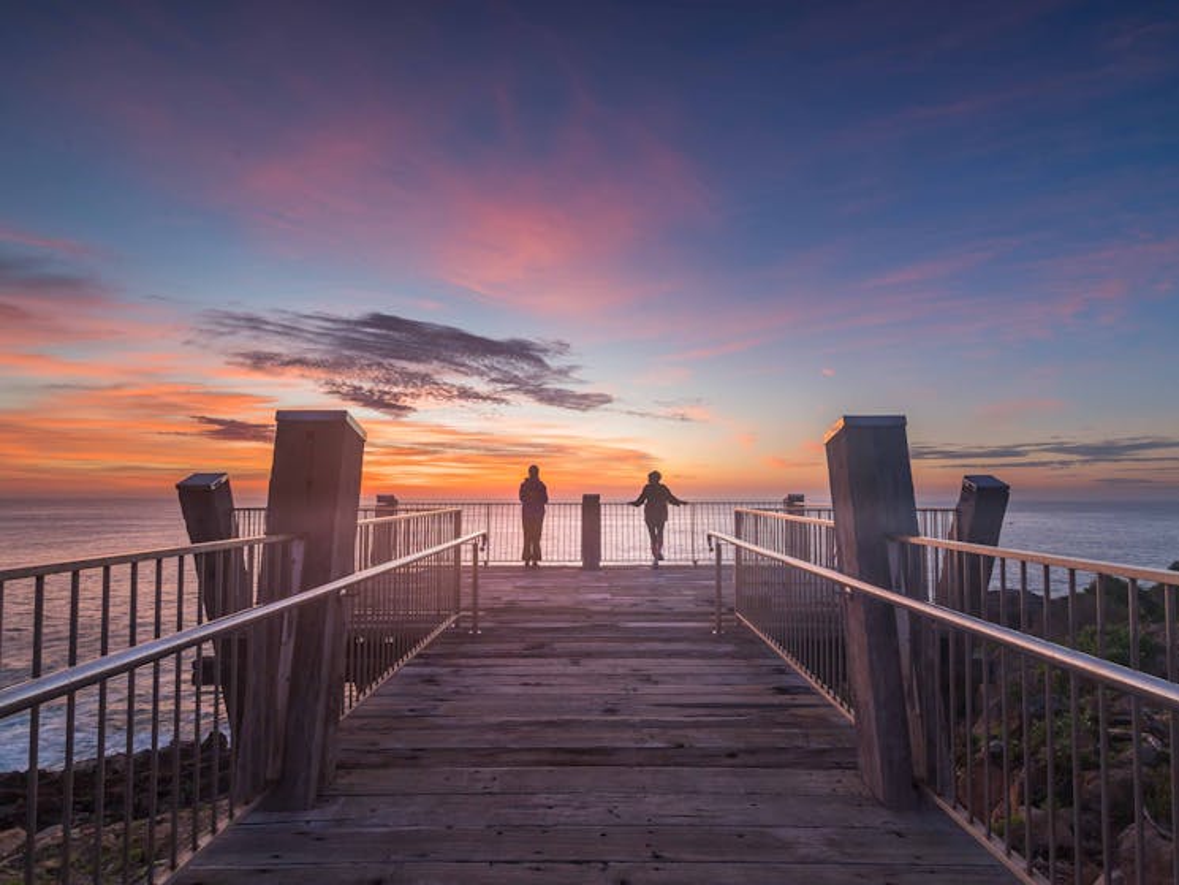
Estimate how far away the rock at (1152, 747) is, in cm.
670.1
